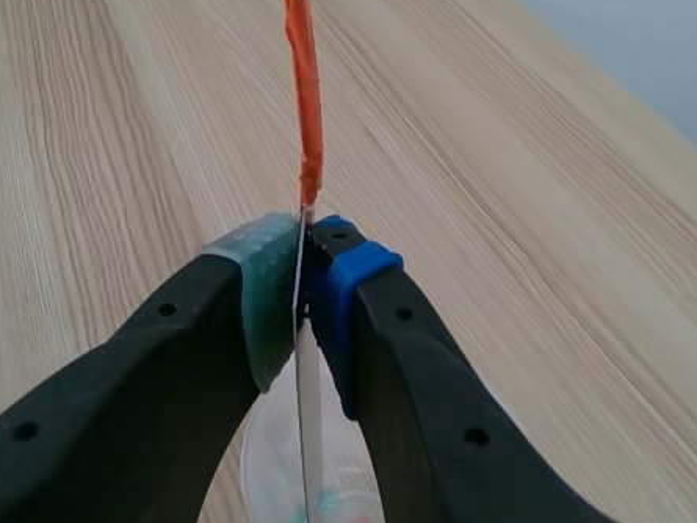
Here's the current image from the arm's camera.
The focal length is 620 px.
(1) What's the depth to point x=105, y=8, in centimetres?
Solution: 50.2
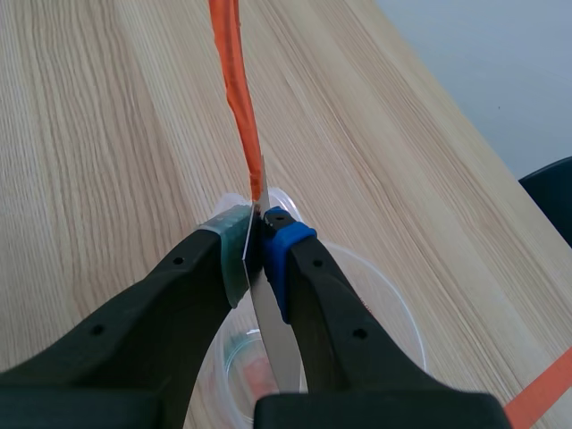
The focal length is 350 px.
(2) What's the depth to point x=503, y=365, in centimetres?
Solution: 27.2
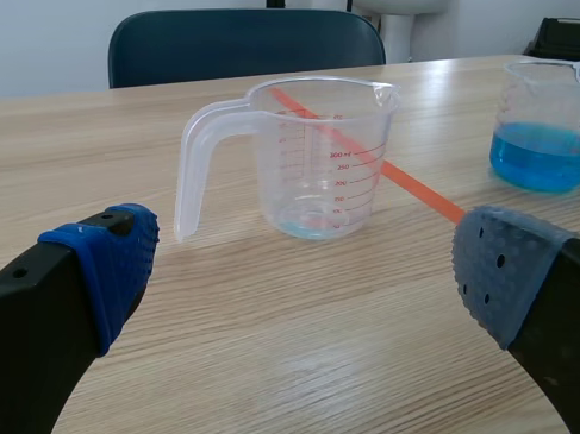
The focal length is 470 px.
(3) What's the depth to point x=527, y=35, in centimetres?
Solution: 235.6
